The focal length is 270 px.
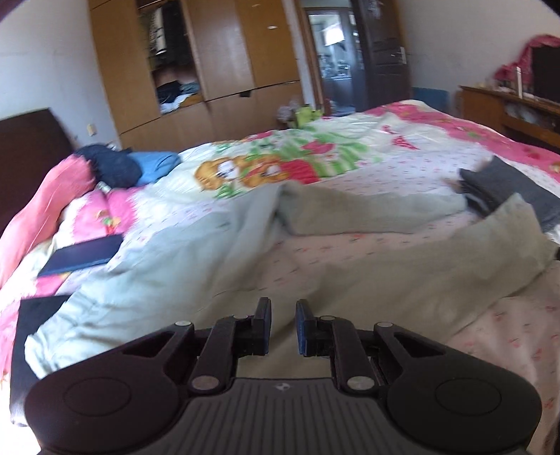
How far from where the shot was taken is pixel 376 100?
8.666ft

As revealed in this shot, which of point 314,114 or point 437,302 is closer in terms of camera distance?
point 437,302

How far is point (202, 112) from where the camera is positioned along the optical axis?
6.404 feet

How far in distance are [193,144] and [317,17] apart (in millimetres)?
3201

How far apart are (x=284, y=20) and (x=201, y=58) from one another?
2.480 feet

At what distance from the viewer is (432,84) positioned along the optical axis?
190.6cm

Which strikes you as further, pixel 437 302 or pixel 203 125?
pixel 203 125

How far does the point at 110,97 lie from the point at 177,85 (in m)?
0.641

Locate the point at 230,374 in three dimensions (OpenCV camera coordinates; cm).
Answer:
(-1.3, 3.9, 6.3)

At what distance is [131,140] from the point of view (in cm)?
190.8

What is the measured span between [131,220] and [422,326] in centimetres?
64.7

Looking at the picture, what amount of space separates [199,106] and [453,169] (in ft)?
6.431

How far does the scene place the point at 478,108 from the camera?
1176 millimetres

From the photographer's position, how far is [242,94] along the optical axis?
1944 mm

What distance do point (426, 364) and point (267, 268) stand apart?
0.263 metres

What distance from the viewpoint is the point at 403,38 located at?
1.762 meters

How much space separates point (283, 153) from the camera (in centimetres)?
79.3

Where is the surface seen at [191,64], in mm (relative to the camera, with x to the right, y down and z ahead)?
(-730, -1366, 1826)

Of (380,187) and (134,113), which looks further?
(134,113)

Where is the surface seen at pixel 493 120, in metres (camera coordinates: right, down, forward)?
(1.245, -0.649, 1.084)

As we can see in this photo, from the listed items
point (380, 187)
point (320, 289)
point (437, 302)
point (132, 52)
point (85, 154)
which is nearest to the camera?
point (437, 302)

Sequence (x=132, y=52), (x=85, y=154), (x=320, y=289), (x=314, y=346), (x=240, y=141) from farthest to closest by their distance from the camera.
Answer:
(x=132, y=52), (x=240, y=141), (x=85, y=154), (x=320, y=289), (x=314, y=346)

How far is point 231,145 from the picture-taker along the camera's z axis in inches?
41.22
